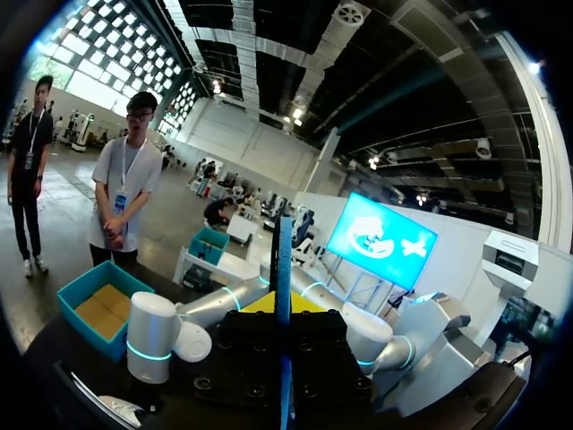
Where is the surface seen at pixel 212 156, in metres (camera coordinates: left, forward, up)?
(3.263, 7.748, 2.832)

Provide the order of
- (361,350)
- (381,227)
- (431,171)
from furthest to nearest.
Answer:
(431,171)
(381,227)
(361,350)

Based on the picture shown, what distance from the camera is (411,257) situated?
1.563 meters

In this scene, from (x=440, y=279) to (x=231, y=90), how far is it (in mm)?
9681

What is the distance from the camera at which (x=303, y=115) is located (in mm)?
6738

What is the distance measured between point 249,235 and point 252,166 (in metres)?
4.776

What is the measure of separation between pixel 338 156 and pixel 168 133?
8.255m

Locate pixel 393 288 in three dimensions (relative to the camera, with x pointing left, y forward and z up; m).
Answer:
(-1.780, 2.602, -1.144)

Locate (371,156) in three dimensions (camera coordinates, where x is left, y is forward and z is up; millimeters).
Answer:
(-3545, 6956, 2604)

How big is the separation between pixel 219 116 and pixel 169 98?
8.879 feet

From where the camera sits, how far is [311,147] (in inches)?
317.78

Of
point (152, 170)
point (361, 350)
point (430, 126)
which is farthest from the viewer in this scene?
point (430, 126)

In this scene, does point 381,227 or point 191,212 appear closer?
point 381,227

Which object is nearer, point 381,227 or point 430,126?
point 381,227

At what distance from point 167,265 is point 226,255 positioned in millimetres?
1198

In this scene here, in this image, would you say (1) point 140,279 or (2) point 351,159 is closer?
(1) point 140,279

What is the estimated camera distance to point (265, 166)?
812.9 centimetres

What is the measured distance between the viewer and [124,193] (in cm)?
81.9

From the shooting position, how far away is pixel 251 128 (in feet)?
26.109

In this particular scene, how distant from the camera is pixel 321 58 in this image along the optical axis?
328.4 cm

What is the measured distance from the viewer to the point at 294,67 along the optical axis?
14.258ft

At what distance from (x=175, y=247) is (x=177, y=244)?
18.2cm

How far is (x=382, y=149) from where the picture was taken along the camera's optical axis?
5972 millimetres
